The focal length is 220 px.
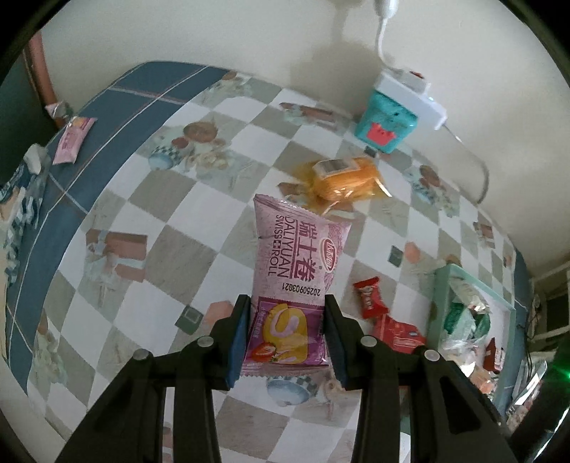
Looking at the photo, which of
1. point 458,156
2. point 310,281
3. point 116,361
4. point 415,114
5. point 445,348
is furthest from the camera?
point 458,156

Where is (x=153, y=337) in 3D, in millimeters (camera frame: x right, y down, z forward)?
(-124, 87, 167)

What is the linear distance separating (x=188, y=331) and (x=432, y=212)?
0.376 metres

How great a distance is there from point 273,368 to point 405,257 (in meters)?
0.229

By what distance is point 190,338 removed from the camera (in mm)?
175

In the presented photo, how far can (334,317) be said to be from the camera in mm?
95

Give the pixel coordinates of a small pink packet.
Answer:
(73, 141)

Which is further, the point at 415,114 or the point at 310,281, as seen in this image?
the point at 415,114

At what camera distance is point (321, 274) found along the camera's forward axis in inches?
4.35

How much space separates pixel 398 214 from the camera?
274 mm

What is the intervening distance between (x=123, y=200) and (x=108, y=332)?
5.90 inches

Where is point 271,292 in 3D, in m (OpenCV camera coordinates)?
(-0.006, 0.023, 0.104)

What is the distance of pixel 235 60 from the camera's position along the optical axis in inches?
12.20

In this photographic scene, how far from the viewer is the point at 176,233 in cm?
20.6

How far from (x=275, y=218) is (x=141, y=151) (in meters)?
0.246

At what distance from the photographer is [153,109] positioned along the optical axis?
0.260 metres

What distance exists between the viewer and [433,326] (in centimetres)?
21.4

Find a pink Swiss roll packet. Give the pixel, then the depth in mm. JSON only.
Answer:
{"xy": [294, 271], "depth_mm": 108}

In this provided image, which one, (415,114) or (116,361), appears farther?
(415,114)
